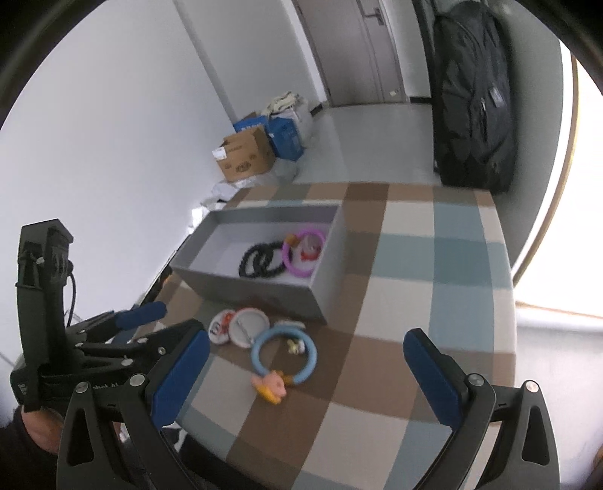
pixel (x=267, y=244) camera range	28.4 cm.
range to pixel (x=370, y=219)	28.0 cm.
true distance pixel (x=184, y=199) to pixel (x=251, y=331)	108.9 cm.
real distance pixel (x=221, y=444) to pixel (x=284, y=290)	15.6 cm.
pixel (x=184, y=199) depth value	104.1 cm.
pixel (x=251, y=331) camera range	20.4 cm.
